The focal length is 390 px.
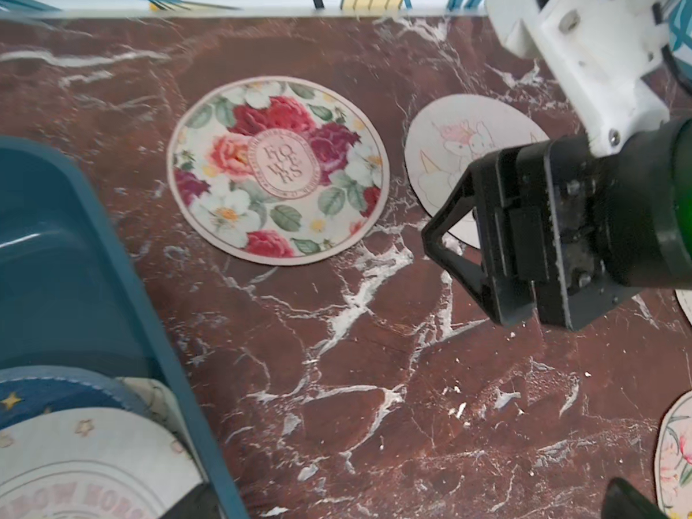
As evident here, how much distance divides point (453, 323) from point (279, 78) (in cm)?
26.6

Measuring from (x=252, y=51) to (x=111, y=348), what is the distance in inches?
10.87

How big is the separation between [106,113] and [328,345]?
25.0 cm

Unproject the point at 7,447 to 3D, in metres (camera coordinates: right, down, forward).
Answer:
(-0.174, 0.093, 0.233)

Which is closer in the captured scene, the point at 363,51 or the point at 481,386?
the point at 481,386

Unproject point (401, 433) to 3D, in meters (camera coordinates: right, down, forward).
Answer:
(0.042, 0.119, 0.275)

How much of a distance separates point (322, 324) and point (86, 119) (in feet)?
0.787

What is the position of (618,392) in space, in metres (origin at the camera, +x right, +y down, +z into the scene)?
(0.239, 0.109, 0.303)

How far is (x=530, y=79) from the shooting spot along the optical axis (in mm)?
439

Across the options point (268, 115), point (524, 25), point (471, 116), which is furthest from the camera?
point (471, 116)

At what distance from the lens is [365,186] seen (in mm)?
351

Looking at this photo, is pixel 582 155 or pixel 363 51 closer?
pixel 582 155

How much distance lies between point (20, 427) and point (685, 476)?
0.466 m

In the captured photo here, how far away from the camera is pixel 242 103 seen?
369mm

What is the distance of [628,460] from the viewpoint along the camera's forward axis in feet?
0.922

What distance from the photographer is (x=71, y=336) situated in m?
0.276

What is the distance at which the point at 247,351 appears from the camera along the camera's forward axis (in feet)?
0.946

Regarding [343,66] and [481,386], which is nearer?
[481,386]

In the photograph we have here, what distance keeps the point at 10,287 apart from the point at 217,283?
0.390 ft

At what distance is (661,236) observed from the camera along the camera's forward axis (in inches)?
4.42

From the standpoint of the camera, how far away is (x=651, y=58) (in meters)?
0.128

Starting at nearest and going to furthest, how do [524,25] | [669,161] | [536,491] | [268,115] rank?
[669,161] < [524,25] < [536,491] < [268,115]

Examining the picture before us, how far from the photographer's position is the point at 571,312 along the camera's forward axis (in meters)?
0.127
